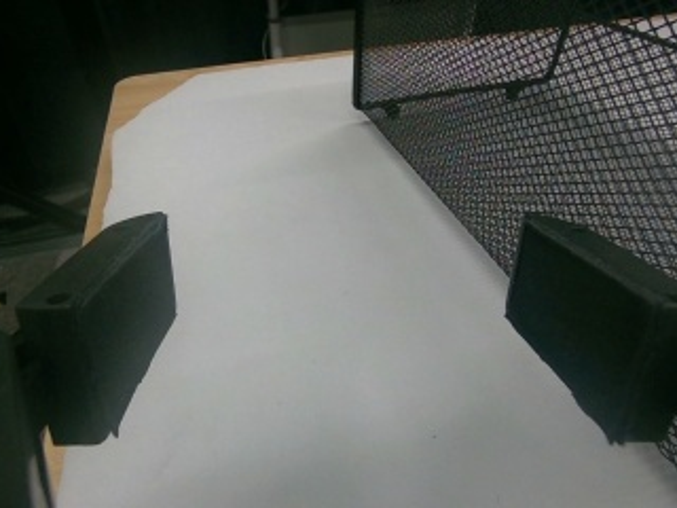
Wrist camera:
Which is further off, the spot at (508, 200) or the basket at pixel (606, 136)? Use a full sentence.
Given the spot at (508, 200) and the basket at pixel (606, 136), the farther one from the lens is the basket at pixel (606, 136).
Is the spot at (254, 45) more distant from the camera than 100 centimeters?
Yes
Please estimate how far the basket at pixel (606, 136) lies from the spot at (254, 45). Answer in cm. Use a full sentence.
The direct distance between the basket at pixel (606, 136) and the spot at (254, 45) works out to 152.2 centimeters.
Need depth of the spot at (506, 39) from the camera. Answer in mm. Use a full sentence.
The spot at (506, 39) lies at roughly 341 millimeters from the camera.
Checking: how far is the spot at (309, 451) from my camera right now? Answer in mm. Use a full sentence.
From the lens, the spot at (309, 451) is about 155 millimeters away.
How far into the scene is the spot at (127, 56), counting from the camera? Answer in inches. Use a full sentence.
The estimated depth of the spot at (127, 56) from the camera is 50.7 inches.
